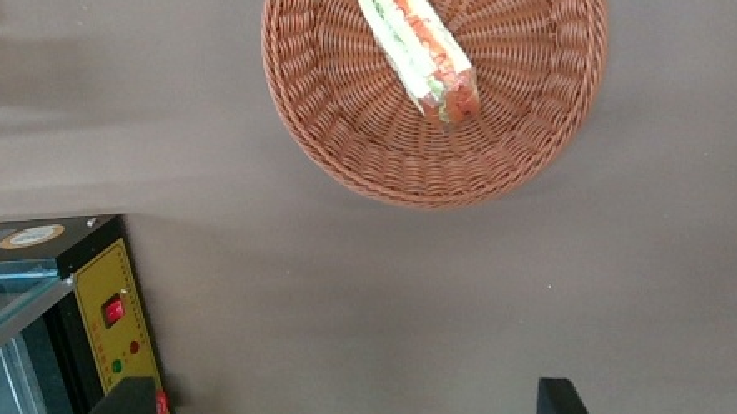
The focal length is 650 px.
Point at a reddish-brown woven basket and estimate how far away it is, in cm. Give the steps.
Pixel: (313, 90)
Endpoints: (262, 32), (606, 32)
Span in pixels = 606 - 262 = 344 px
Actual span ≈ 29.2 cm
Depth = focal length * actual span / span in pixels = 650 * 29.2 / 344 = 55.2 cm
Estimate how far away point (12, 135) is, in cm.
67.9
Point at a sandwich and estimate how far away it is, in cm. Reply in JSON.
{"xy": [418, 40], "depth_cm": 51.6}
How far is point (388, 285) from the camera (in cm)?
68.3
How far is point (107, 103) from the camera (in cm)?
65.6
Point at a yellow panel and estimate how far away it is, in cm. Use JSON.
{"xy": [113, 320], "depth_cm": 65.3}
